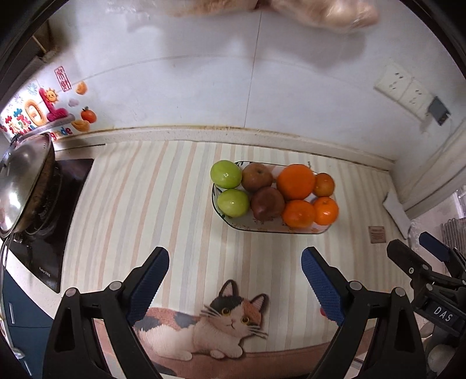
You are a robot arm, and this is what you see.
Getting the green apple at (225, 174) to the orange at (296, 179) means moving it which way on screen, right or left? Right.
Suppose the fingers open to 14cm. Is the green apple at (225, 174) narrow enough to slip between them? Yes.
In the camera's frame, what displacement brings the plate at (245, 223) to where the orange at (296, 179) is? Give left/right, up/down and forward/back. Right by 9.8cm / up by 8.4cm / back by 2.1cm.
